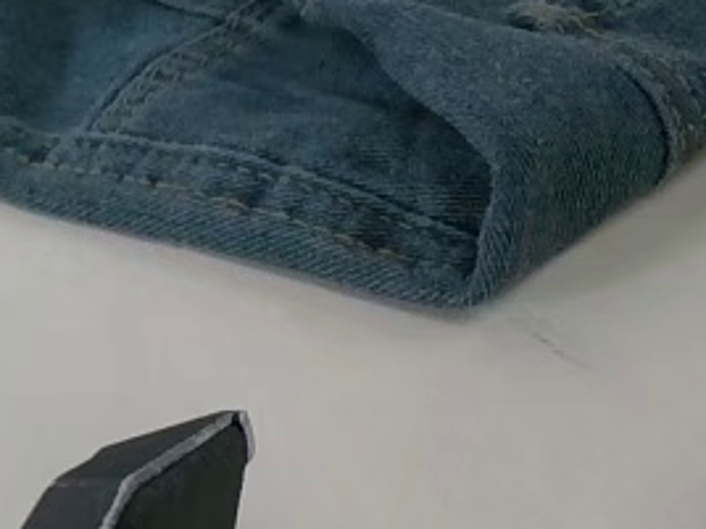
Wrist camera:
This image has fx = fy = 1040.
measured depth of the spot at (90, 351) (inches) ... 7.8
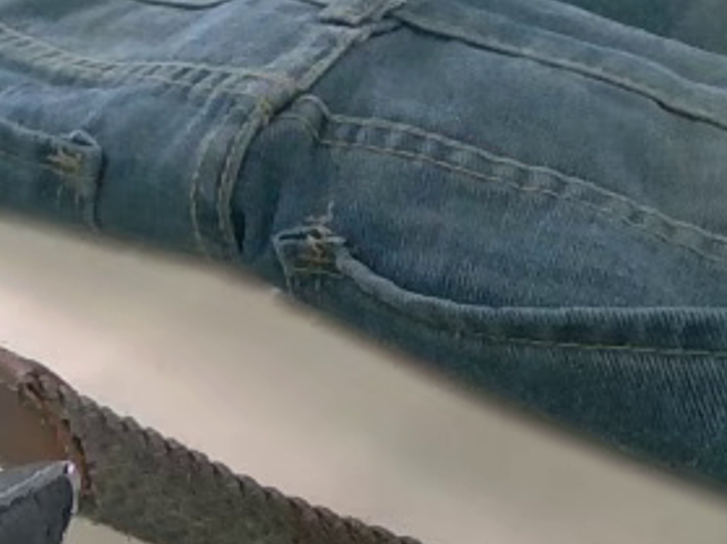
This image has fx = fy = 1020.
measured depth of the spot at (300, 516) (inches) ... 5.8
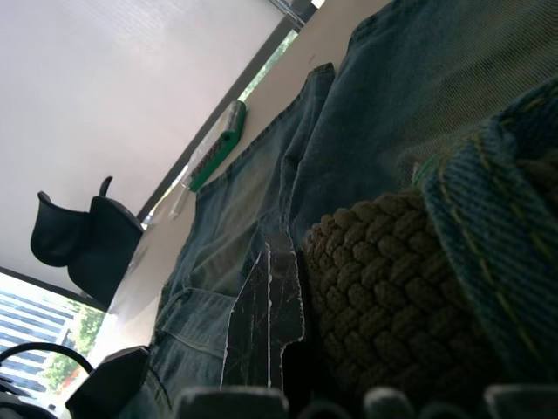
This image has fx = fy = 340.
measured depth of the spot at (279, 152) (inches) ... 14.2
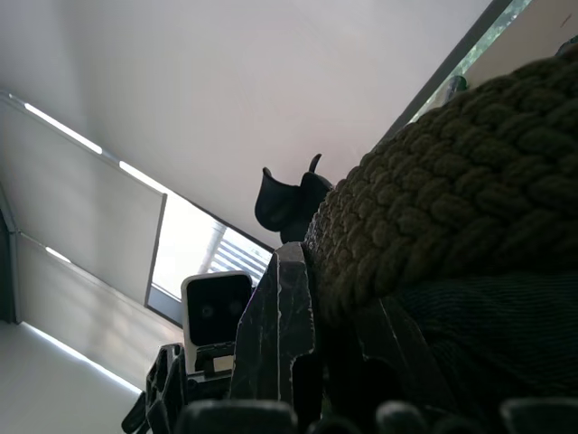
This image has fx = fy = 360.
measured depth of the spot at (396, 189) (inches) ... 2.5
